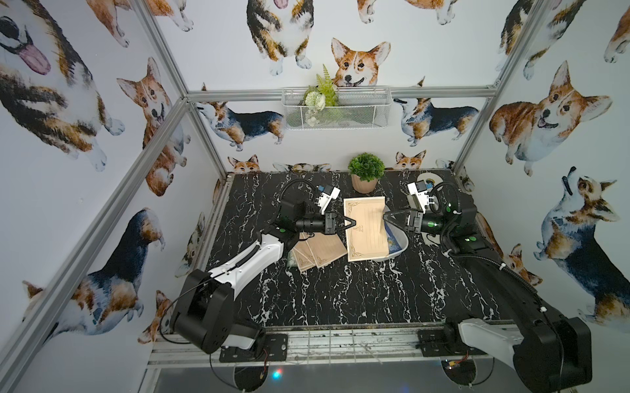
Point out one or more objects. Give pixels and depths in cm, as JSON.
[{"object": "artificial fern and flower", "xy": [316, 99], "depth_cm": 83.7}]
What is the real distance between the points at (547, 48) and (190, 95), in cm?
121.8
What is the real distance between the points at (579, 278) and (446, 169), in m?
0.703
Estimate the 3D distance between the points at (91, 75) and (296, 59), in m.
0.565
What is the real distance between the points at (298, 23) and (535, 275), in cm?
113.5
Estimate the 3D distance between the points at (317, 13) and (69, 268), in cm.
90.9
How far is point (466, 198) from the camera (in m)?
0.604
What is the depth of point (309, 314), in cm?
82.0
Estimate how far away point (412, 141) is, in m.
1.150
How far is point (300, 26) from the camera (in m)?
0.791
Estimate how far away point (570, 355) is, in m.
0.407
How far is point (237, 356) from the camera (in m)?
0.740
